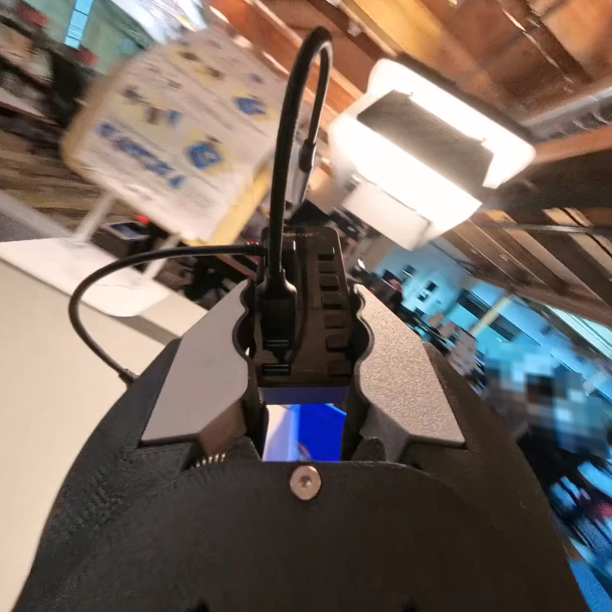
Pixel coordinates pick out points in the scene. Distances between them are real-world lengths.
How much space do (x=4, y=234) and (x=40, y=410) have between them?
0.377 metres

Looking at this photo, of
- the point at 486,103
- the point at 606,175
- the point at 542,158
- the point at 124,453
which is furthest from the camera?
the point at 542,158

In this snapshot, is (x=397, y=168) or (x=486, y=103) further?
(x=397, y=168)

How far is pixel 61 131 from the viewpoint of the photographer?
148.77 inches

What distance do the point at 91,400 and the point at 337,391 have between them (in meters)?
0.347

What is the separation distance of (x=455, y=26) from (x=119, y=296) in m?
3.794

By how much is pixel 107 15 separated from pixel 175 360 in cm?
772.1

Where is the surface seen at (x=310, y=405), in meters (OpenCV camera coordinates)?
(0.007, 0.158, 0.405)

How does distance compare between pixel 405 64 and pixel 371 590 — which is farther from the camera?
pixel 405 64

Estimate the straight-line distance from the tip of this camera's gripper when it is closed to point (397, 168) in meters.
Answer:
0.304

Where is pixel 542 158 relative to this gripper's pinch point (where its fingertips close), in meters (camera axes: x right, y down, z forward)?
(2.203, -1.360, 2.238)

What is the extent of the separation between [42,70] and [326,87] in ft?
18.442

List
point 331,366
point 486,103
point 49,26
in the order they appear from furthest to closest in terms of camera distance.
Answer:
point 49,26 > point 486,103 > point 331,366

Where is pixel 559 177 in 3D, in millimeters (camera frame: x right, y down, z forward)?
(2344, -1190, 2370)

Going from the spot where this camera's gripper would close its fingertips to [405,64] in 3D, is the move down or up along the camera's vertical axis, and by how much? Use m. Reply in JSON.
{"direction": "up", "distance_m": 0.270}

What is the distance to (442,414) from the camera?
6.9cm

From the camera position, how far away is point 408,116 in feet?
0.978

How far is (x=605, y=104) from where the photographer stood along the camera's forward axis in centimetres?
146.6

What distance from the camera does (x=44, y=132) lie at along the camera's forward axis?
3530 millimetres

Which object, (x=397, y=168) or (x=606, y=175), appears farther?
(x=606, y=175)

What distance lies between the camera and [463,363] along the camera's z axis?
2.525 m

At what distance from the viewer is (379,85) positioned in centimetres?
31.9

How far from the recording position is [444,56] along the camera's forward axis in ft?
8.584

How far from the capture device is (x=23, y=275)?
15.74 inches

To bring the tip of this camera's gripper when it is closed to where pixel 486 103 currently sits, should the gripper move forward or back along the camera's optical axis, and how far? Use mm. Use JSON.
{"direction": "forward", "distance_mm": 141}

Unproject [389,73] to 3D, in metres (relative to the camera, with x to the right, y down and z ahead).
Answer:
(0.101, -0.280, 0.310)

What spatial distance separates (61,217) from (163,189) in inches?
103.36
